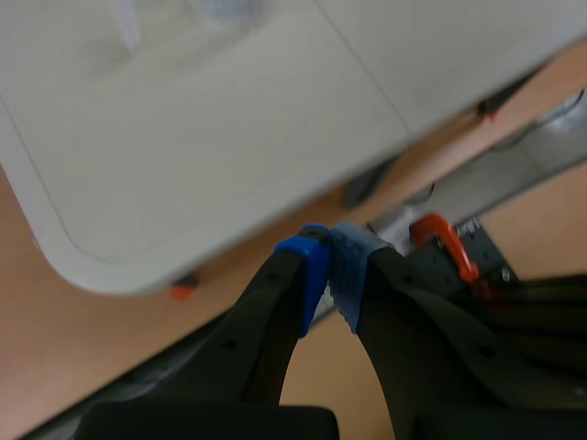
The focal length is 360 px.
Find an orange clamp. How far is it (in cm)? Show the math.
Location: (454, 245)
Edges: (418, 220), (477, 278)
Size in the image = sqrt((477 - 418)**2 + (278 - 220)**2) = 83 px
Physical size ~ 10.5 cm
Distance from the camera = focal length * physical size / size in the image = 360 * 10.5 / 83 = 45.5 cm
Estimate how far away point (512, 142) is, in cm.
53.8
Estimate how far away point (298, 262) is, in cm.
10.1
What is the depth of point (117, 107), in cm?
27.3
